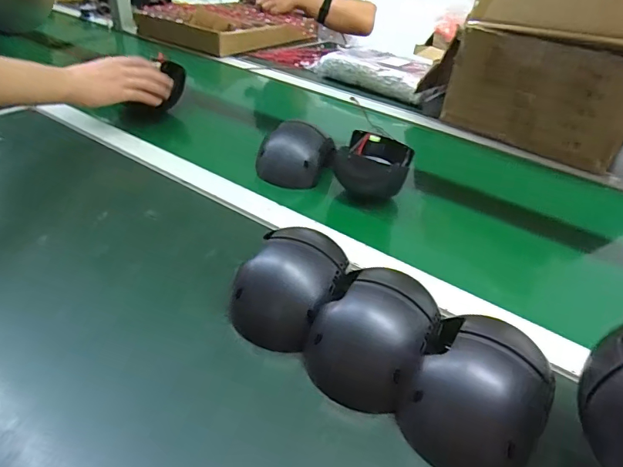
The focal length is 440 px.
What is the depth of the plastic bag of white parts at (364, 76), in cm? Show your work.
Opposite edges: (314, 73), (427, 92)
Actual size ≈ 26.0 cm
Size in pixels = sqrt((427 - 314)^2 + (92 - 73)^2) = 115 px
Distance from the camera = focal length * actual size / size in pixels = 440 * 26.0 / 115 = 99.5 cm
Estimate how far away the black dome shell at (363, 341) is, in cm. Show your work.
Opposite edges: (403, 273), (336, 402)
Actual size ≈ 11.9 cm
Size in pixels = sqrt((403 - 336)^2 + (402 - 273)^2) = 145 px
Distance from the camera = focal length * actual size / size in pixels = 440 * 11.9 / 145 = 36.1 cm
